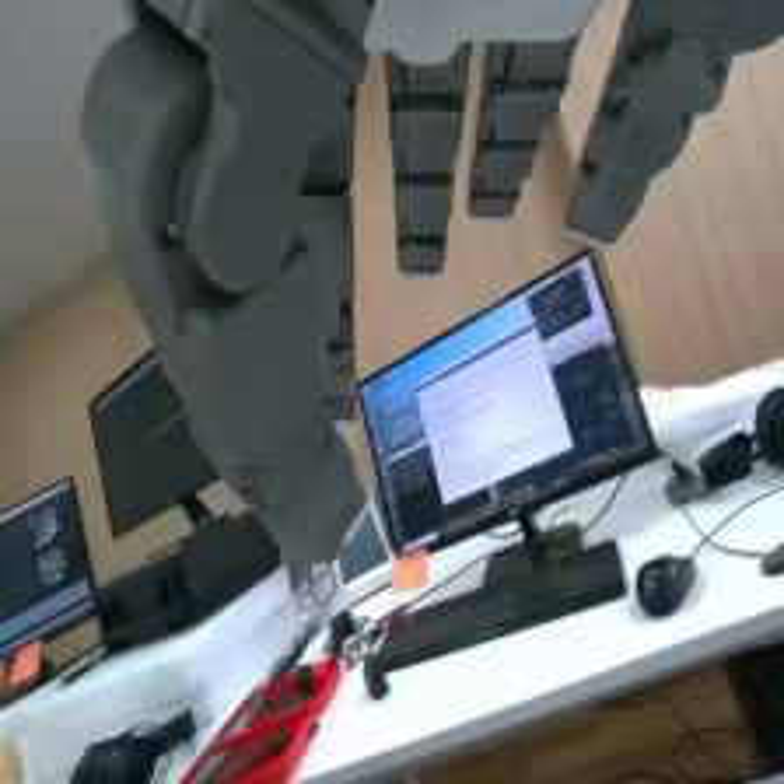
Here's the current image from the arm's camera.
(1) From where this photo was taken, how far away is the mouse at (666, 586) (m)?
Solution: Roughly 0.593 meters.
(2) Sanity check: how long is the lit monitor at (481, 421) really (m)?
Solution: Around 0.527 meters, longest side.
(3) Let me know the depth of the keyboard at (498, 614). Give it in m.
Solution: Around 0.767 meters.
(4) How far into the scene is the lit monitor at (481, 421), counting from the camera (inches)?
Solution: I'd estimate 39.0 inches.
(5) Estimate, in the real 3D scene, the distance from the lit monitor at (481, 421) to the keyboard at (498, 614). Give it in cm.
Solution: roughly 31.5 centimeters
